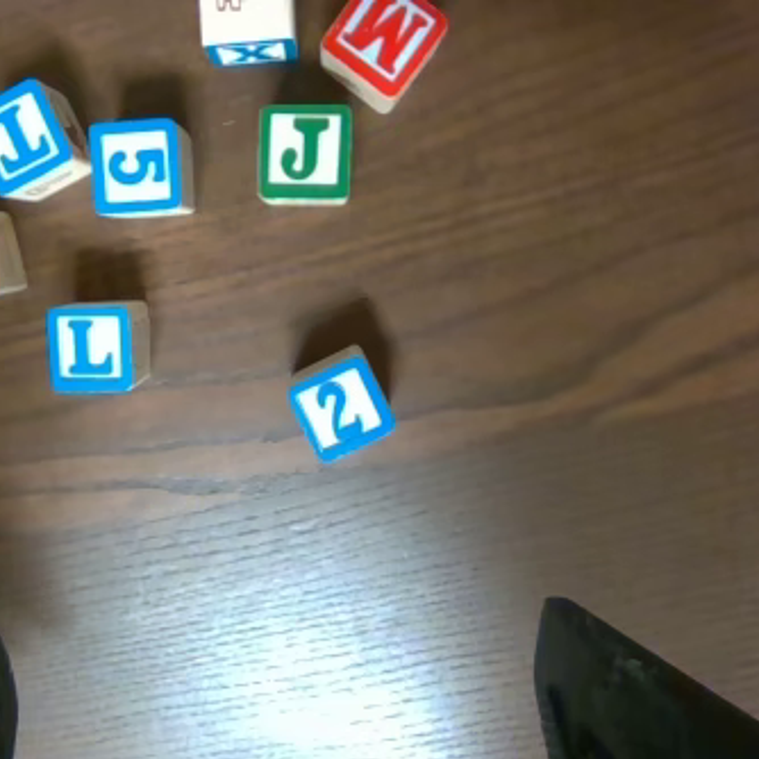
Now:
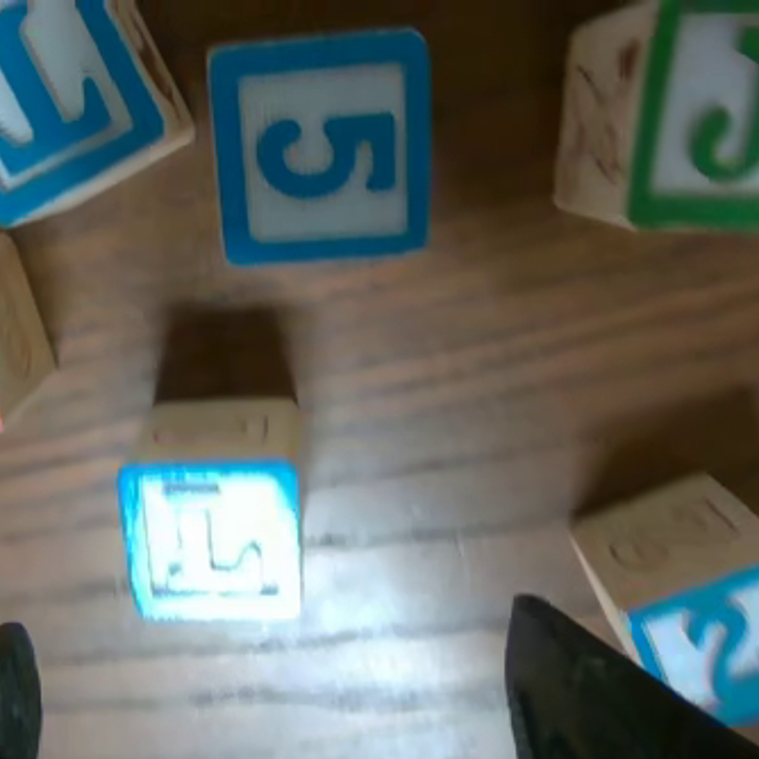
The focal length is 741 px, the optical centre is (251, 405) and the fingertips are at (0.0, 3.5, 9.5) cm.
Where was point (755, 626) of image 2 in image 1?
[350, 398]
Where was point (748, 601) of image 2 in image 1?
[344, 383]
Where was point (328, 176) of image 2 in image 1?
[137, 174]
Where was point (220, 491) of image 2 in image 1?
[94, 324]
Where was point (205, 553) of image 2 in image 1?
[86, 359]
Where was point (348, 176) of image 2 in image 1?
[145, 175]
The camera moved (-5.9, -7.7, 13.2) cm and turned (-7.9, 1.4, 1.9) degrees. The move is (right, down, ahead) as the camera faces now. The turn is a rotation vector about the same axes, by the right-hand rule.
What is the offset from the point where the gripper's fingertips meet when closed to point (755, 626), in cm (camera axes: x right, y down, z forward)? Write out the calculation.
Same point in image 1: (350, 398)
Lens distortion: small
Corrected for the turn = (350, 398) rotated by (7.9, -1.4, -1.9) degrees = (331, 292)
Disparity in x = 331 - 755 = -424 px
Pixels from centre = 331 - 251 = 80 px
Depth = (focal length * move right - pixels from centre * move ahead) / disparity = (741 * (-5.9) - 80 * 13.2) / (-424) = (-4371.9 - 1056) / (-424) = -5427.9 / (-424) = 12.8 cm
Right of the camera = (x - centre x) * depth / focal length = (755 - 251) * 12.8 / 741 = 8.7 cm
Down from the camera = (y - centre y) * depth / focal length = (626 - 405) * 12.8 / 741 = 3.8 cm
Offset = (right, down, depth) - fingertips = (8.7, 3.8, 12.8) - (0.0, 3.5, 9.5) = (8.7, 0.3, 3.3) cm
Between the fingers? no
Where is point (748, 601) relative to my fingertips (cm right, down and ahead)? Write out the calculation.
Same point in image 1: (344, 383)
Lens distortion: small
Corrected for the turn = (344, 383) rotated by (7.9, -1.4, -1.9) degrees = (324, 277)
Disparity in x = 324 - 748 = -424 px
Pixels from centre = 324 - 251 = 73 px
Depth = (focal length * move right - pixels from centre * move ahead) / disparity = (741 * (-5.9) - 73 * 13.2) / (-424) = (-4371.9 - 963.6) / (-424) = -5335.5 / (-424) = 12.6 cm
Right of the camera ≈ 8.6 cm
Down from the camera ≈ 3.4 cm
Offset = (right, down, depth) - fingertips = (8.6, 3.4, 12.6) - (0.0, 3.5, 9.5) = (8.6, -0.1, 3.1) cm
Between the fingers? no
